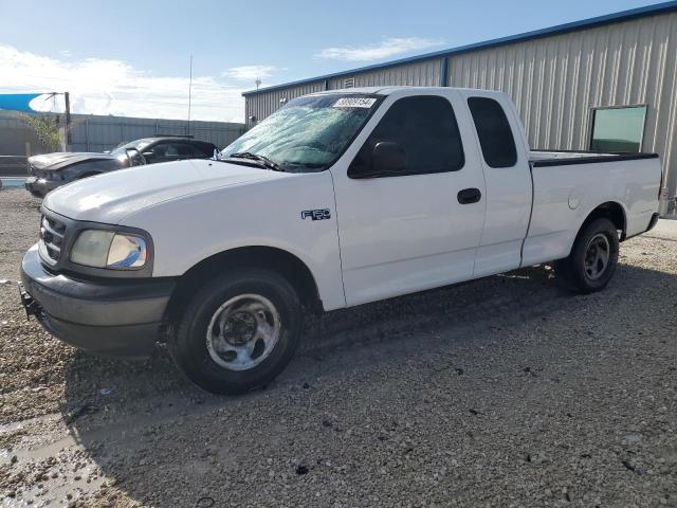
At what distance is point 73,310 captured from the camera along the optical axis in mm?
3096

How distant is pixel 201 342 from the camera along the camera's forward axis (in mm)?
3342

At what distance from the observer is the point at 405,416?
3359 mm

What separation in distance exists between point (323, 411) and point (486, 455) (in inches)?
39.6

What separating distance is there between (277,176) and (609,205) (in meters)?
4.00

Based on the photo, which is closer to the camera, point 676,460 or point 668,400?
point 676,460

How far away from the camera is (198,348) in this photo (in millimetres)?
3338

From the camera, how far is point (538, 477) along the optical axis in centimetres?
276

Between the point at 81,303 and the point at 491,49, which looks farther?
the point at 491,49

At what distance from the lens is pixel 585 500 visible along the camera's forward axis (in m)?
2.59

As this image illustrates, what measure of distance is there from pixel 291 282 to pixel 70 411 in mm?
1585

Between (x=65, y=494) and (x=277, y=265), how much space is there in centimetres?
177

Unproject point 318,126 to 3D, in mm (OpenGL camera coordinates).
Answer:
(-147, 960, -4188)

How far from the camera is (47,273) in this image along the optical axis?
3428 millimetres

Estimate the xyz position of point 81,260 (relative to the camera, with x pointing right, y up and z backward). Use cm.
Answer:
(-148, -4, -321)

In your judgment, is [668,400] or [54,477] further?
[668,400]

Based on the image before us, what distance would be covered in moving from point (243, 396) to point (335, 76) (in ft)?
58.1

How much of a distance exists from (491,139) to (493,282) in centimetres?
215

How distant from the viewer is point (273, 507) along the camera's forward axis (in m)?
2.54

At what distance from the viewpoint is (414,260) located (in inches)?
166

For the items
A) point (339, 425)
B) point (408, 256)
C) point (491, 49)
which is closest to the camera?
point (339, 425)

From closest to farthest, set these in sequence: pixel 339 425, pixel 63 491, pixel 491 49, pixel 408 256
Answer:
1. pixel 63 491
2. pixel 339 425
3. pixel 408 256
4. pixel 491 49

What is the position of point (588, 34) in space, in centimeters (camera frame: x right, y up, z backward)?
(536, 471, -1192)
